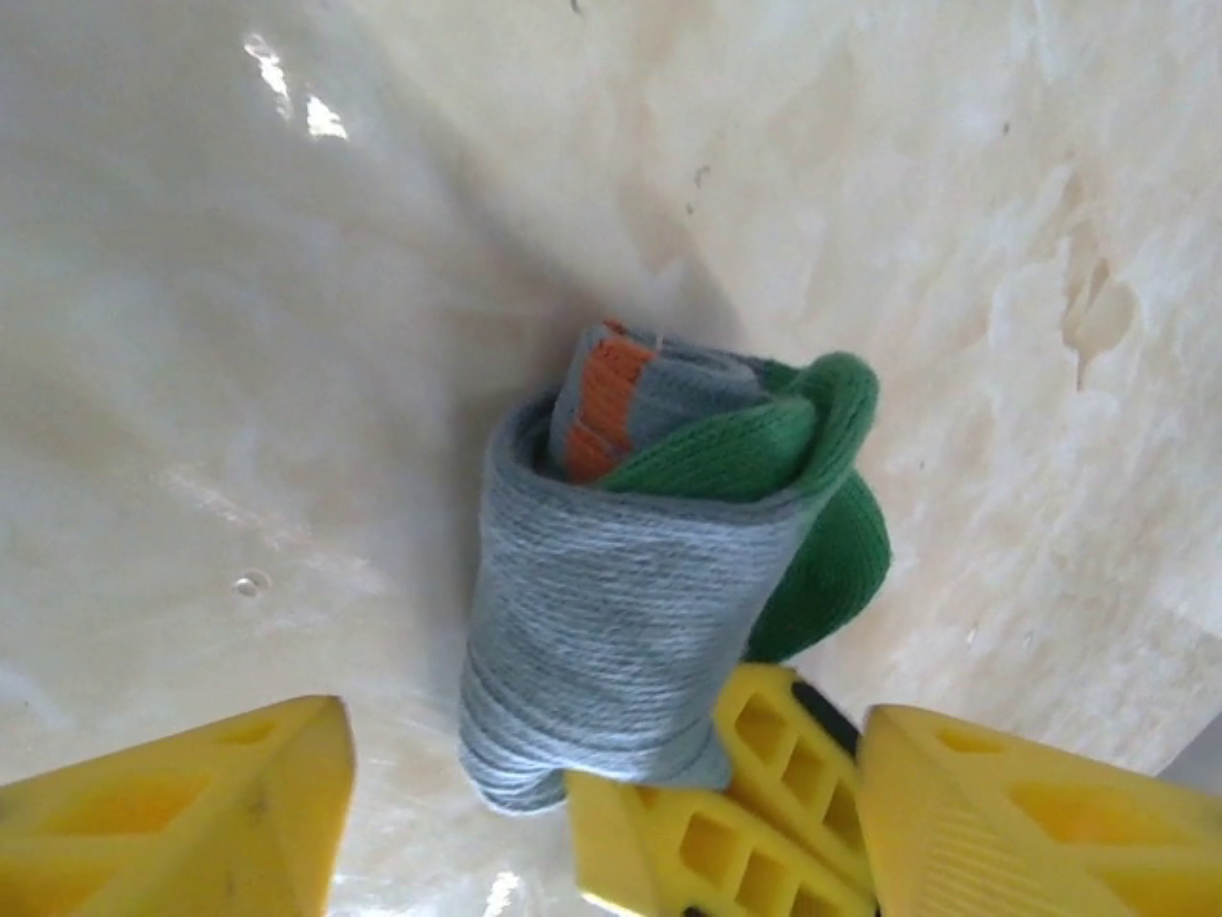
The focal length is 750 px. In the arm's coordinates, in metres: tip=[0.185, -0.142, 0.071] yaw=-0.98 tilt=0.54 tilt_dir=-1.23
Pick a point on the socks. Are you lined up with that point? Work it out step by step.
Socks: at (623, 612)
Going straight down, the gripper lands at: (518, 613)
Error right in the picture ≈ 0.011 m
Error up in the picture ≈ 0.004 m
Picture right, in the arm's axes = (cos(yaw), sin(yaw)) = (cos(-0.98), sin(-0.98)) = (0.557, -0.830)
Picture up, in the arm's axes = (-sin(yaw), cos(yaw)) = (0.830, 0.557)
Move = error right × picture right + error up × picture up = 0.011 × (0.557, -0.830) + 0.004 × (0.830, 0.557) = (0.009, -0.007) m
Target = tip + move = (0.185, -0.142) + (0.009, -0.007) = (0.194, -0.149) m
Length of the move = √(0.009² + (-0.007)²) = 0.011 m
Lined up (within 0.02 m)? 0.011 < 0.02, so yes
